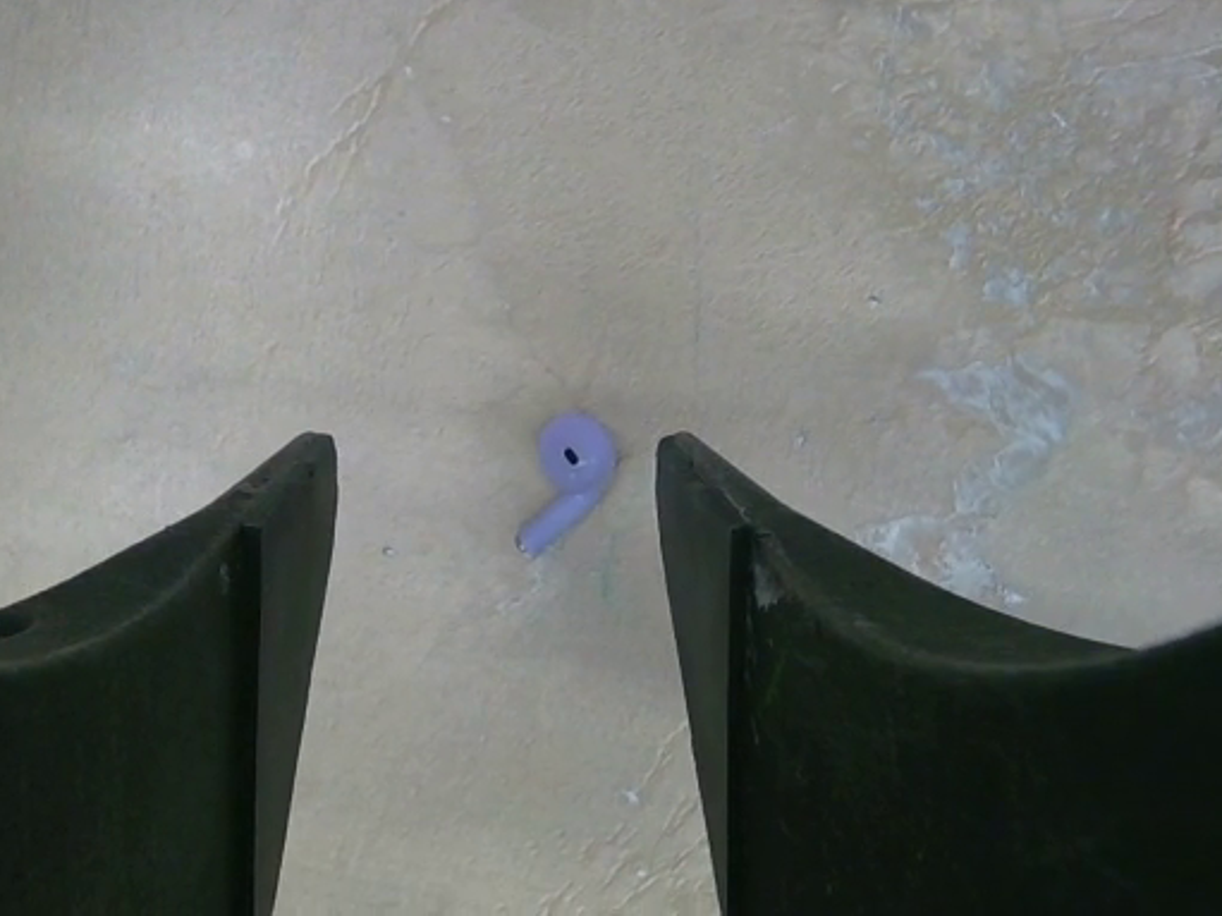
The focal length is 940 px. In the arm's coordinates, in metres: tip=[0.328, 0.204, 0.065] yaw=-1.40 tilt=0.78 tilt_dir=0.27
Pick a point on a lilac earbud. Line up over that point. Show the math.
Lilac earbud: at (575, 448)
Where the gripper would land: (522, 399)
Gap right in the image ≈ 0.010 m
Gap up in the image ≈ -0.010 m
Image right, in the arm's axes = (cos(yaw), sin(yaw)) = (cos(-1.40), sin(-1.40)) = (0.170, -0.985)
Image up, in the arm's axes = (-sin(yaw), cos(yaw)) = (0.985, 0.170)
Move = gap right · image right + gap up · image up = 0.010 · (0.170, -0.985) + (-0.010) · (0.985, 0.170) = (-0.008, -0.012) m
Goal = tip + move = (0.328, 0.204) + (-0.008, -0.012) = (0.320, 0.192) m
Distance to move = √((-0.008)² + (-0.012)²) = 0.014 m
Lined up to begin with (within 0.02 m)? 0.014 < 0.02, so yes
